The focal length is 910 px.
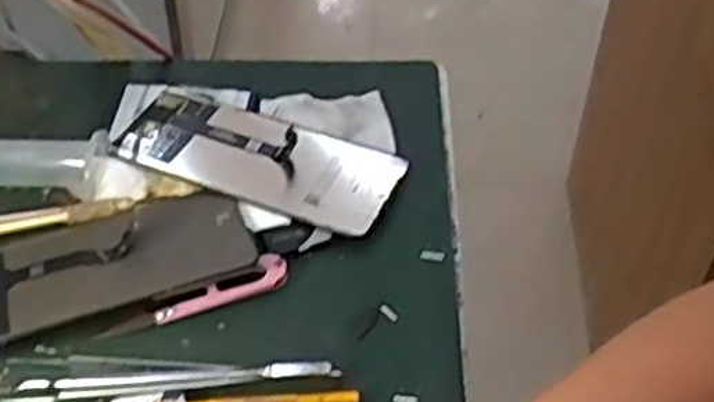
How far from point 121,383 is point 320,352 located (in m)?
0.095

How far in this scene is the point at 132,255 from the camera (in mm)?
462

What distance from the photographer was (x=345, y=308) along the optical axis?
454mm

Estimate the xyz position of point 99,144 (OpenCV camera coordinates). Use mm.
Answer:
(-146, -32, 505)

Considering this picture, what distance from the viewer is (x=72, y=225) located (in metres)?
0.481

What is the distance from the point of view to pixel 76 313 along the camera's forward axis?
0.437 metres

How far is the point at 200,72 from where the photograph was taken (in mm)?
576

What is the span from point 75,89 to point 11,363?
0.210m

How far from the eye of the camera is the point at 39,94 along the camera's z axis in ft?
1.847

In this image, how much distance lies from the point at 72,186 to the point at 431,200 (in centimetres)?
20.3

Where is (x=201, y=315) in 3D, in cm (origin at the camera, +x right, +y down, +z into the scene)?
(-7.8, 5.7, 44.4)

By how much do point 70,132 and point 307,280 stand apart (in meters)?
0.169

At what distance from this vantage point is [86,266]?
1.500ft

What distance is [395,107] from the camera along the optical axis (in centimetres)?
55.1

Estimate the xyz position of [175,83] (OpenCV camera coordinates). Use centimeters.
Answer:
(-11.5, -7.4, 56.7)

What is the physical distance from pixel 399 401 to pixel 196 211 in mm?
154

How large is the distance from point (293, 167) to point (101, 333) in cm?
15.0

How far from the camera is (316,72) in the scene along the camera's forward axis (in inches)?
22.77
